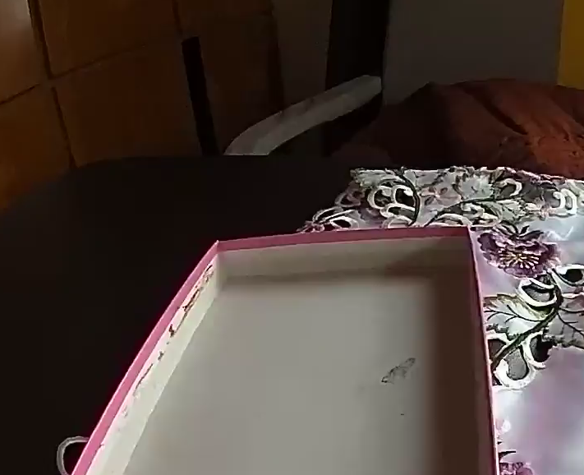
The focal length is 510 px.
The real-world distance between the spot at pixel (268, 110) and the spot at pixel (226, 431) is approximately 1.387 metres.
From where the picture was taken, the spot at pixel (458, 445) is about 0.205 metres away.
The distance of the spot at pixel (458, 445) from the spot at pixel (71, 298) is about 0.362 metres.
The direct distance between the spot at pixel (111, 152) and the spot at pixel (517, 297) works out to 1.022 metres.
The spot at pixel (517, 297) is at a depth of 0.299 metres.
